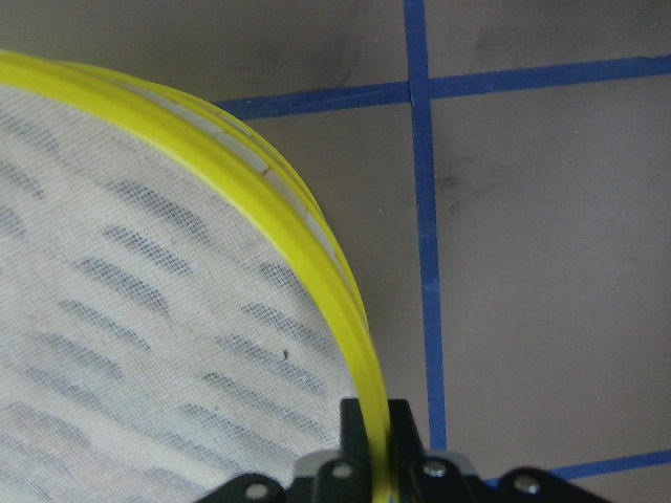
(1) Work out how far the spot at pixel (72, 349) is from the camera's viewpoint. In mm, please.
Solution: ~168 mm
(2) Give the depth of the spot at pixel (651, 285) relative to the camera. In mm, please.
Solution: ~279 mm
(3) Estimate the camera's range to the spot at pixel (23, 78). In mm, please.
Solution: ~112 mm
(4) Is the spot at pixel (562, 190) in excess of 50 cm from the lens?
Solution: no
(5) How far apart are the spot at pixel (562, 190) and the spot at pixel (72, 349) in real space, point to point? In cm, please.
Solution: ~24.0 cm
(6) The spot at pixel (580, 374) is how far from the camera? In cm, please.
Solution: ~29.0 cm
